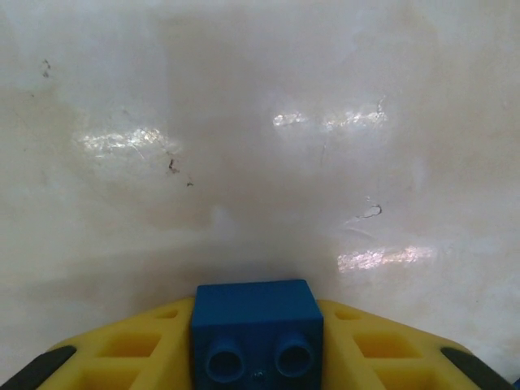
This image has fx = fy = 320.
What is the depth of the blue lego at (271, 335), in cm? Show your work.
Physical size ≈ 3.1 cm
Endpoints: (191, 335), (322, 335)
Size in pixels = 322 - 191 = 131 px
Distance from the camera = focal length · physical size / size in pixels = 320 · 3.1 / 131 = 7.6 cm
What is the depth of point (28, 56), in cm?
7.4
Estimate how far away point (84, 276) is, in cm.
8.8
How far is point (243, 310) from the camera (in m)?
0.078
